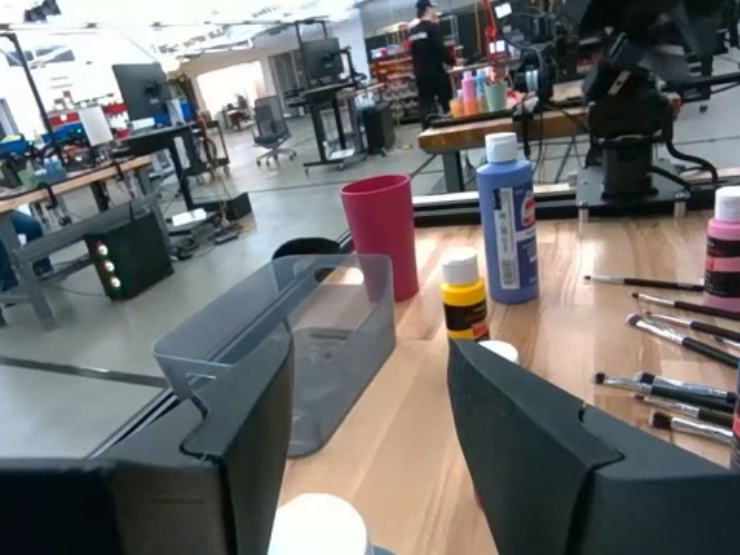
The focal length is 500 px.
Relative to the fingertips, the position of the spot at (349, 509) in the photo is lower.
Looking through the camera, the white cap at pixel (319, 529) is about 14cm away.
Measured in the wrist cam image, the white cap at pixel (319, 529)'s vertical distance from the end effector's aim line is 6cm down.
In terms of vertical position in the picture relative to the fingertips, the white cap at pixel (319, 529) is further down.
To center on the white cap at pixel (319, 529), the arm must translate left.
